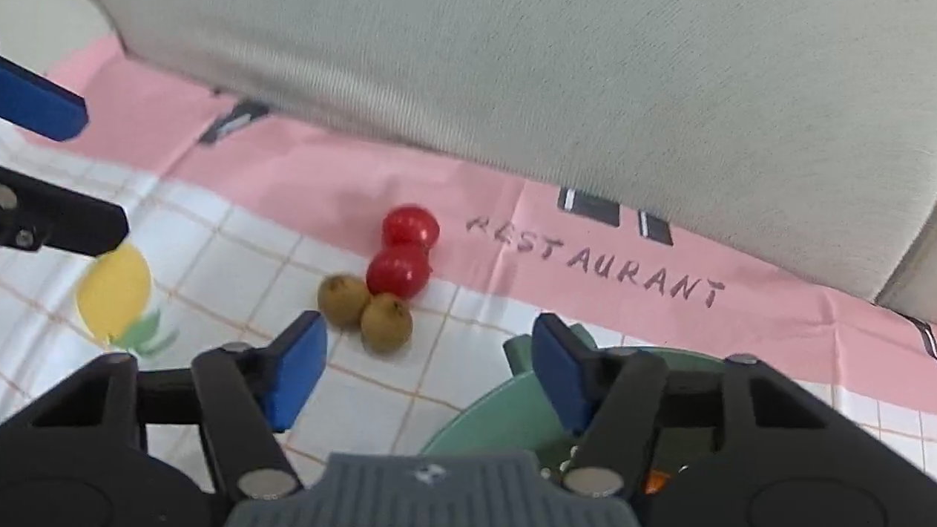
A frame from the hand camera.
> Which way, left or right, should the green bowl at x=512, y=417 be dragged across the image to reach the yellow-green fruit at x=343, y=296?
left
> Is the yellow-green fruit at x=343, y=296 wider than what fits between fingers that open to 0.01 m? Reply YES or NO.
YES
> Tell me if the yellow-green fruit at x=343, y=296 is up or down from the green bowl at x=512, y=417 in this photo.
up
